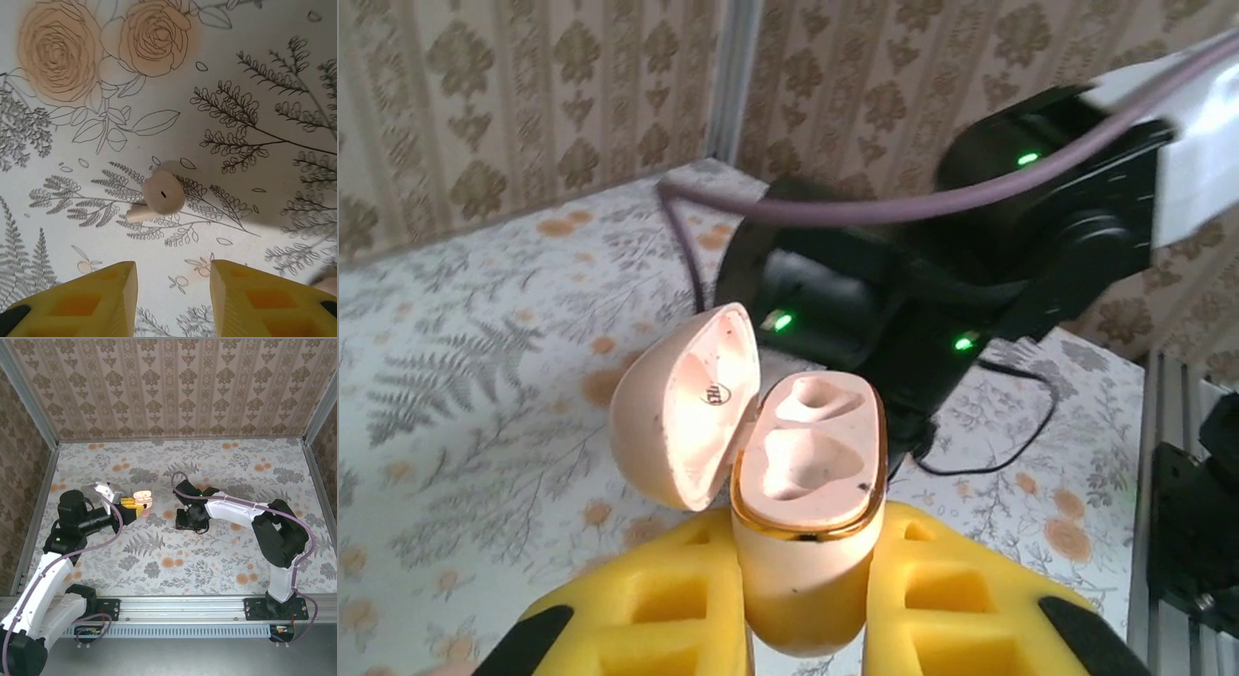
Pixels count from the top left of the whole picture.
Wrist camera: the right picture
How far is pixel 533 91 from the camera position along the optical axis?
61.3 centimetres

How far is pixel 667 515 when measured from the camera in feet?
1.254

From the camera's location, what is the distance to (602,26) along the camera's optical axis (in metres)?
0.647

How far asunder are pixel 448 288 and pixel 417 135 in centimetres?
15.9

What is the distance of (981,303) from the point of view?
0.213 m

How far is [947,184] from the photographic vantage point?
238 millimetres

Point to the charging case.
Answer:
[804,486]

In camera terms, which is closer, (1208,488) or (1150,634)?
(1150,634)

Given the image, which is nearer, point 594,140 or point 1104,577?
point 1104,577

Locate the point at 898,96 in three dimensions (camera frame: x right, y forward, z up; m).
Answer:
(0.145, 0.761, 0.338)

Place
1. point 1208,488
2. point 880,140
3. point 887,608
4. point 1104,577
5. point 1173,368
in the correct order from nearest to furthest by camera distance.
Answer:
point 887,608 → point 1104,577 → point 1208,488 → point 1173,368 → point 880,140

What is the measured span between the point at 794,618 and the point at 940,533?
0.023 metres

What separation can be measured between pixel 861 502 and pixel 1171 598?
0.483m

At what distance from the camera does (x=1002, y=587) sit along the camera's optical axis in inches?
2.55

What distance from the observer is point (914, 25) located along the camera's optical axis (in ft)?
2.331

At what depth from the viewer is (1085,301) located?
0.209m

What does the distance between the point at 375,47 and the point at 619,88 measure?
290 mm

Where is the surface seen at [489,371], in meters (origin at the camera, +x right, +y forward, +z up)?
(-0.250, 0.446, -0.026)
